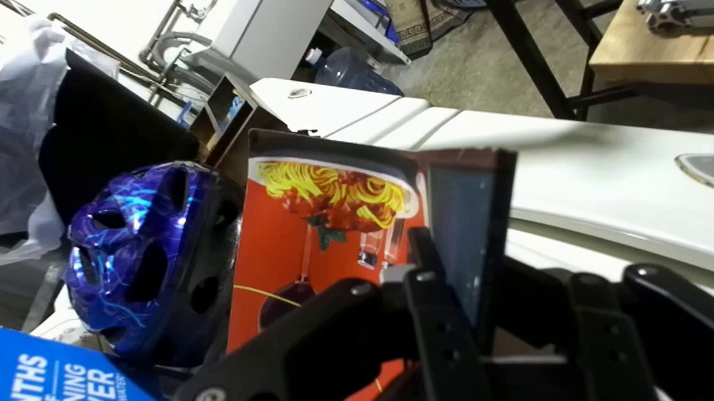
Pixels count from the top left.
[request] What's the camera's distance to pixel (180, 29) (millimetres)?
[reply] Its depth is about 2099 millimetres.
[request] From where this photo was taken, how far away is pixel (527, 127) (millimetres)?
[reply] I'd say 393 millimetres.
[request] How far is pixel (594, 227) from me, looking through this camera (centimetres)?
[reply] Roughly 27.7 centimetres.
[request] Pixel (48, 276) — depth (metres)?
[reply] Roughly 1.112 metres.
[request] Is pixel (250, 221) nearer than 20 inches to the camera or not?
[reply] yes
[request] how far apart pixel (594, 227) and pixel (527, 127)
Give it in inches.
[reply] Best guess: 5.5 inches.
